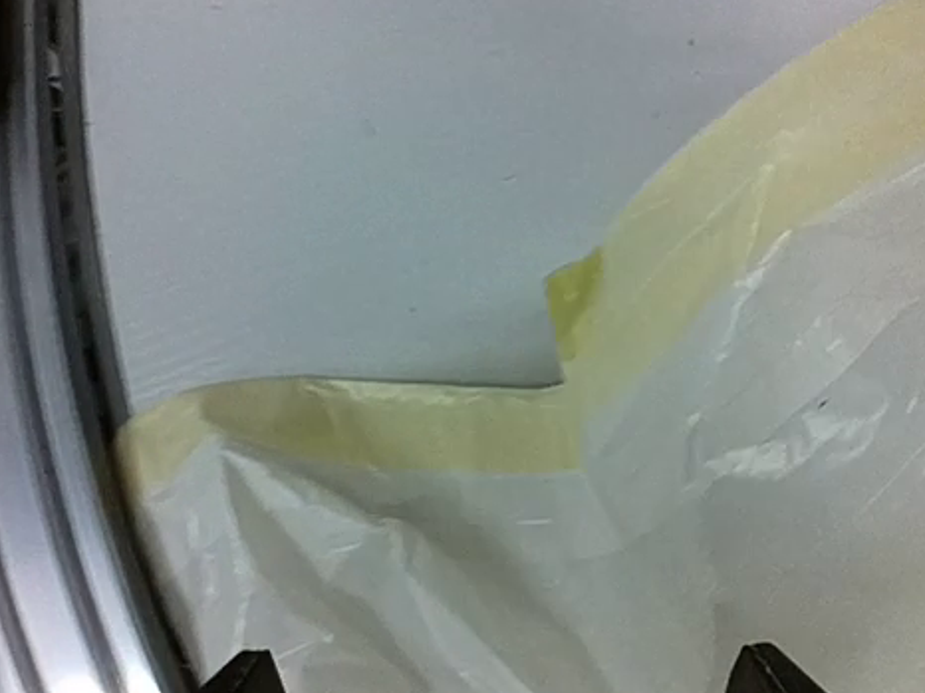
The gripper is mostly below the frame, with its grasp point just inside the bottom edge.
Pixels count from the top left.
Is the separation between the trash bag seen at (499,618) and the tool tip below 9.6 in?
yes

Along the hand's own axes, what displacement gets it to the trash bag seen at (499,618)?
left 0.1 in; down 3.2 in; forward 3.3 in

